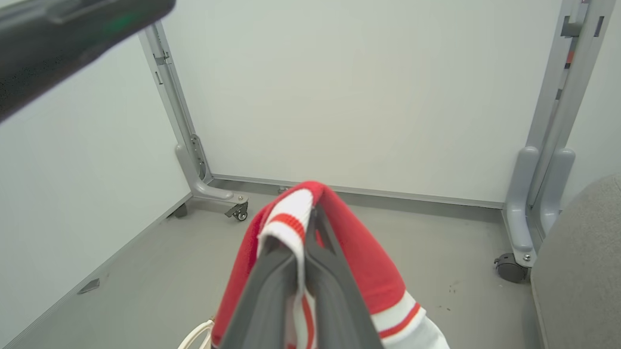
How far does pixel (65, 280) sit from pixel (322, 53), in metres? Digits only.

0.803

Is pixel (214, 144) or pixel (65, 280) the nearer one?

pixel (65, 280)

Pixel (569, 154) — depth, in metres? Digits only.

0.645

How far into the scene is pixel (423, 173), counting from the camera, in metres? Digits only.

0.793

